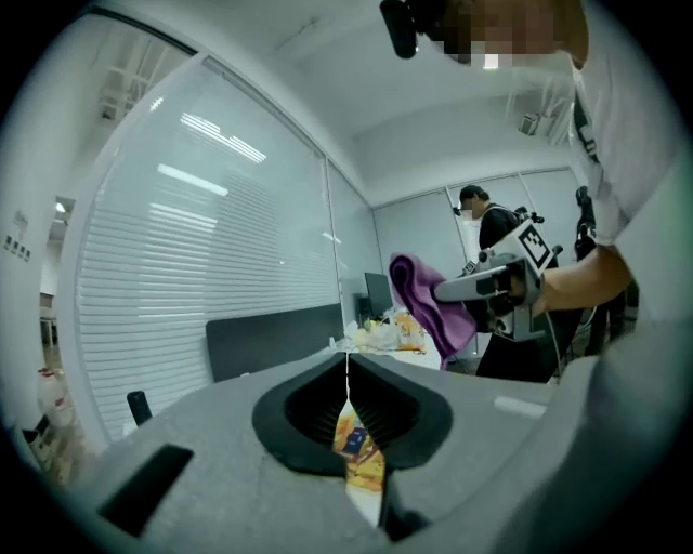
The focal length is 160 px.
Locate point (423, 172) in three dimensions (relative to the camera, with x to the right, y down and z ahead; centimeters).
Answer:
(104.9, -140.7, 188.6)

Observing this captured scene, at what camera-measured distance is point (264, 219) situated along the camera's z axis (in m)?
0.697

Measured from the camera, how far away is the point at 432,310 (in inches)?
6.38

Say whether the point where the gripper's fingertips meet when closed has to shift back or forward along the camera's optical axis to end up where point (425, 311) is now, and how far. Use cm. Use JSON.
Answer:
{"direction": "forward", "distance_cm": 5.4}

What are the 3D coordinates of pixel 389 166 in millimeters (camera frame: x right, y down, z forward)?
(621, -1607, 2086)

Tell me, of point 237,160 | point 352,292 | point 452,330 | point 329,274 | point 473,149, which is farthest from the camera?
point 473,149

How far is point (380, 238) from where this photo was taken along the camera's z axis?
217.2 centimetres

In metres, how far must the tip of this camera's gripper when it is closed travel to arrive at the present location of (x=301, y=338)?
0.682

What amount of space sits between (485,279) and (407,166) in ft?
8.168

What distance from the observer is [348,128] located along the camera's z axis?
83.91 inches

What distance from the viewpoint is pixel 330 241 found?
118.6 cm

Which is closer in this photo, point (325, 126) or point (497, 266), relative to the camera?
point (497, 266)

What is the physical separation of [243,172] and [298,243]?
0.457m

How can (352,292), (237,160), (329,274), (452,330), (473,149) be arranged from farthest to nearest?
(473,149), (352,292), (329,274), (237,160), (452,330)

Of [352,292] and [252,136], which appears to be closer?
[252,136]

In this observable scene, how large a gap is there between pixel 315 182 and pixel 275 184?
0.468 m

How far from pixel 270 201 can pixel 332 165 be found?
1118mm

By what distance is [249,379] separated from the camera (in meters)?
0.060

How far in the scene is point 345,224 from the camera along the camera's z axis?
145.4cm

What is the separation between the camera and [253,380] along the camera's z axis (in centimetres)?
6.0

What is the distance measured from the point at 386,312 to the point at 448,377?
1503mm

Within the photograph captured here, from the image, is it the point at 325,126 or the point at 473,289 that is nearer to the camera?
the point at 473,289

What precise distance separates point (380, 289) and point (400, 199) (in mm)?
1337

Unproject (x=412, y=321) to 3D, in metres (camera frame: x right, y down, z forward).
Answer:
(0.293, 0.208, 0.690)

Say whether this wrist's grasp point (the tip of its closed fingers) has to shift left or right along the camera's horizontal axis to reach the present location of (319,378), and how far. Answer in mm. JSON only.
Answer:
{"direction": "left", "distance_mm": 22}

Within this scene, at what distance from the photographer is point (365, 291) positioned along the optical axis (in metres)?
1.545

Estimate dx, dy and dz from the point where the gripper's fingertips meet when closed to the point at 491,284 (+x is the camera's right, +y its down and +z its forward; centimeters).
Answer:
(16.1, -4.4, 4.5)
